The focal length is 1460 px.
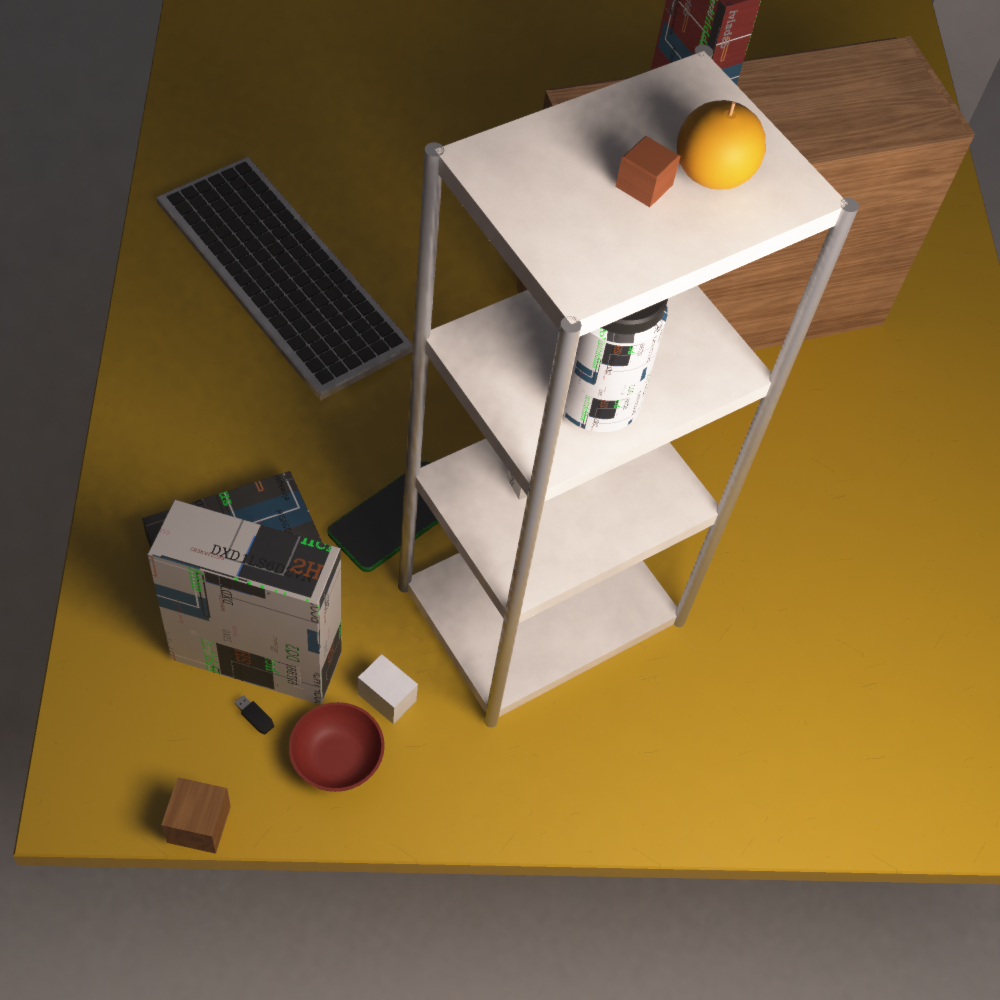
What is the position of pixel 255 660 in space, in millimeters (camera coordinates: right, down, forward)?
(-235, 154, 1397)

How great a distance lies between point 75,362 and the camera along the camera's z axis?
8.793 feet

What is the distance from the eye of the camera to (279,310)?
66.40 inches

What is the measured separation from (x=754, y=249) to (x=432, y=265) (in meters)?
0.248

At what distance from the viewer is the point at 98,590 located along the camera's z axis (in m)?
1.487

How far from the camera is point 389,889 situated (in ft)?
7.234

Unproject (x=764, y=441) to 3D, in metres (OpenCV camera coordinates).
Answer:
(0.302, -0.067, 1.664)

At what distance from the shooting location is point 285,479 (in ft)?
5.035

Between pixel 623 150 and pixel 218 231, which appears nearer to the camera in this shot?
pixel 623 150

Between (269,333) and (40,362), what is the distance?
1161mm

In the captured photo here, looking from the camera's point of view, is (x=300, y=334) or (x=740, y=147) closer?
(x=740, y=147)

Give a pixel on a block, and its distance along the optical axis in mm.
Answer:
(387, 689), 1414 mm

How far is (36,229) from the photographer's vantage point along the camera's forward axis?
284.3 cm

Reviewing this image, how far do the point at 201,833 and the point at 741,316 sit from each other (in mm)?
827

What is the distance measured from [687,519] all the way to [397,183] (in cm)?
71.2

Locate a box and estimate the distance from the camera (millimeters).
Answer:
[248, 600], 1297 millimeters

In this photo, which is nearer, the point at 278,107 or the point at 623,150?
the point at 623,150

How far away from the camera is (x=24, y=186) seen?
2.900 m

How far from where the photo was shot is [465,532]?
4.292 ft
